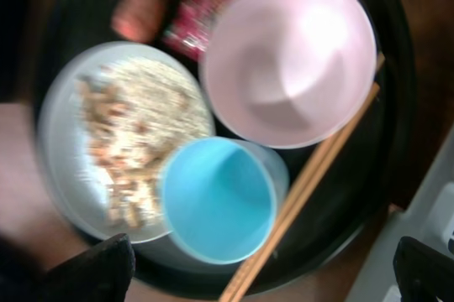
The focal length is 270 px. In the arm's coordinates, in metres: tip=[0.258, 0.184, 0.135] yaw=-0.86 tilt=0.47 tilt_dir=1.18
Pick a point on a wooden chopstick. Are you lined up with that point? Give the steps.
Wooden chopstick: pixel (321, 159)
Where the gripper would land: (296, 190)
Error right in the image ≈ 0.019 m
Error up in the image ≈ 0.026 m
Image right, in the arm's axes = (cos(yaw), sin(yaw)) = (cos(-0.86), sin(-0.86)) = (0.652, -0.758)
Image up, in the arm's axes = (-sin(yaw), cos(yaw)) = (0.758, 0.652)
Move = error right · image right + error up · image up = 0.019 · (0.652, -0.758) + 0.026 · (0.758, 0.652) = (0.032, 0.003) m
New position = tip + move = (0.258, 0.184) + (0.032, 0.003) = (0.290, 0.187) m
Distance to move = √(0.032² + 0.003²) = 0.032 m
Lined up (within 0.02 m)? 0.032 ≥ 0.02, so no
